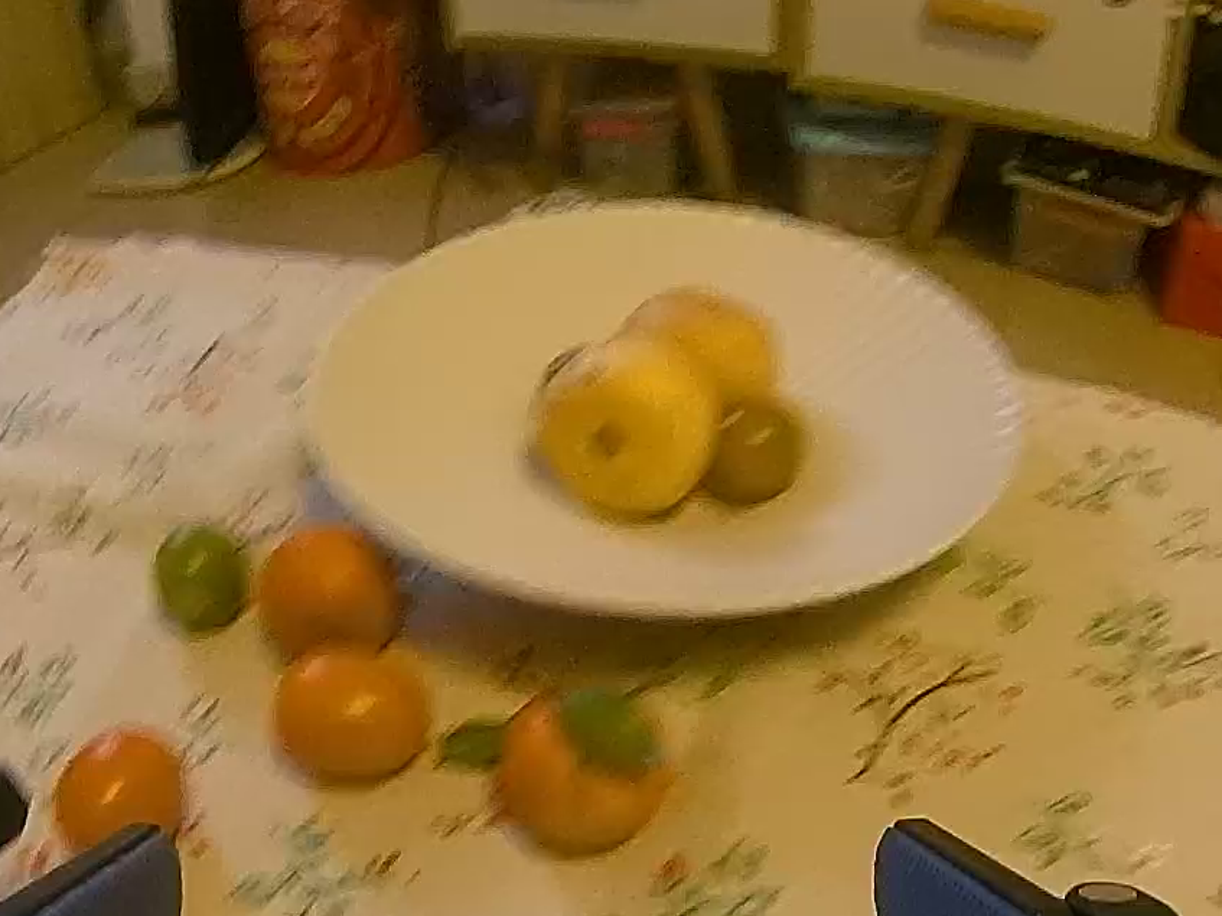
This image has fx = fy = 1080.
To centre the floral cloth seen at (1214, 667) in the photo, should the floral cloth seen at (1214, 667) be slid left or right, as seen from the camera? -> left
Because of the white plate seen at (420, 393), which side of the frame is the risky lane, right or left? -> left
